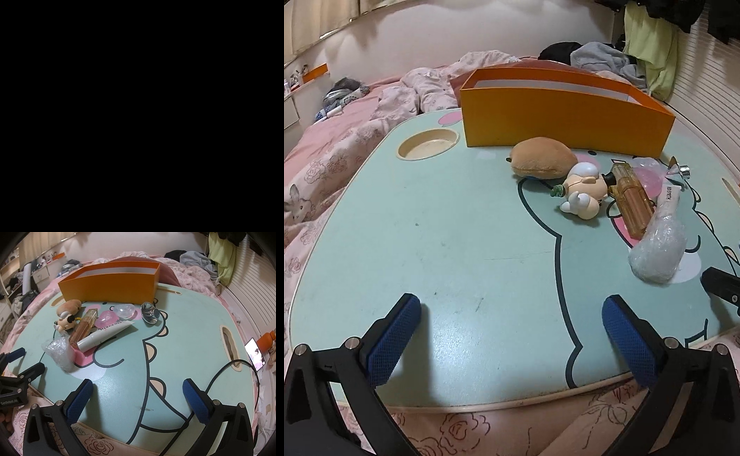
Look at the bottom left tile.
The white tube at (105,335) appears at a camera distance of 13.5 cm.
The orange box at (110,285) lies at roughly 16.7 cm from the camera.
Looking through the camera, the surface at (63,294) is about 19.8 cm away.
As for the surface at (121,431) and the surface at (89,380), the farther away is the surface at (89,380).
Between the surface at (55,316) and the surface at (60,372), the nearer to the camera turns out to be the surface at (60,372).
Behind the surface at (138,376), at a greater camera distance, sits the surface at (126,306), by 5.4 cm.
